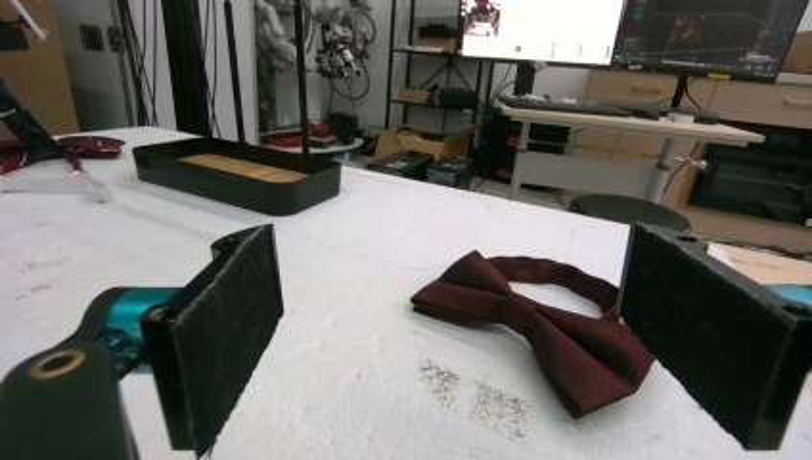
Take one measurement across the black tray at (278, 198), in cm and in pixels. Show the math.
Real span ≈ 20.2 cm
Opposite edges: (135, 156), (336, 193)
Span in pixels = √((336 - 135)² + (193 - 156)²) = 204 px
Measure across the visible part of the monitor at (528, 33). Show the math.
Real span ≈ 57.6 cm
Opposite edges: (460, 33), (615, 33)
Span in pixels = 615 - 460 = 155 px
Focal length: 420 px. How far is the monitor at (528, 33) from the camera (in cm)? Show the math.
Distance from the camera = focal length · real span / span in pixels = 420 · 57.6 / 155 = 156.1 cm
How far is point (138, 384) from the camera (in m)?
0.170
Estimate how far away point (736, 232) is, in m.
2.094
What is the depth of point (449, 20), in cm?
298.4
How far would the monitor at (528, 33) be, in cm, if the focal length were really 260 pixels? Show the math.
Distance from the camera = focal length · real span / span in pixels = 260 · 57.6 / 155 = 96.6 cm
